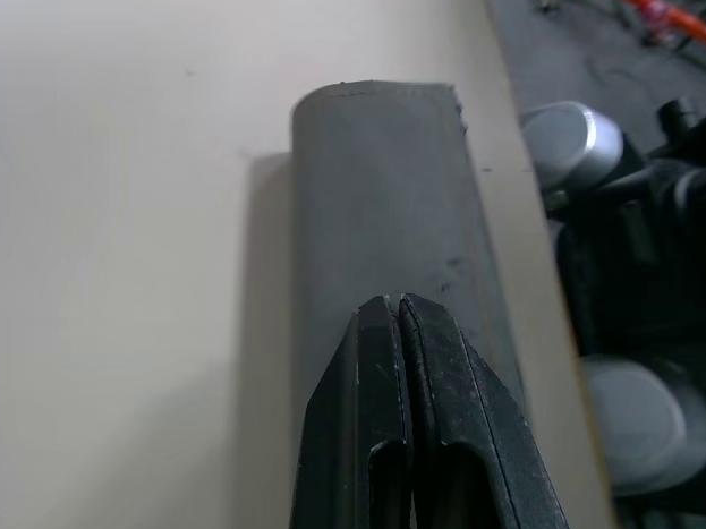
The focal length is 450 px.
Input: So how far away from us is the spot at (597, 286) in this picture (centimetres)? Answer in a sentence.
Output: In this image, the depth of the spot at (597, 286) is roughly 35.6 cm.
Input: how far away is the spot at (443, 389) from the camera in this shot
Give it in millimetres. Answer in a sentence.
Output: From the viewpoint of this photo, the spot at (443, 389) is 64 mm away.
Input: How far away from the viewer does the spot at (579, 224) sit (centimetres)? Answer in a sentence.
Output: The camera sees the spot at (579, 224) at a depth of 38.1 cm.
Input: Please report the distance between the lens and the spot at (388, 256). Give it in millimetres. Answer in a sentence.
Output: The camera sees the spot at (388, 256) at a depth of 111 mm.
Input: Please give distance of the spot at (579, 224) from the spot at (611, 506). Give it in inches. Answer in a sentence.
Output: Measured point to point, the spot at (579, 224) and the spot at (611, 506) are 11.2 in apart.
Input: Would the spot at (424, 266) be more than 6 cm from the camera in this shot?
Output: yes
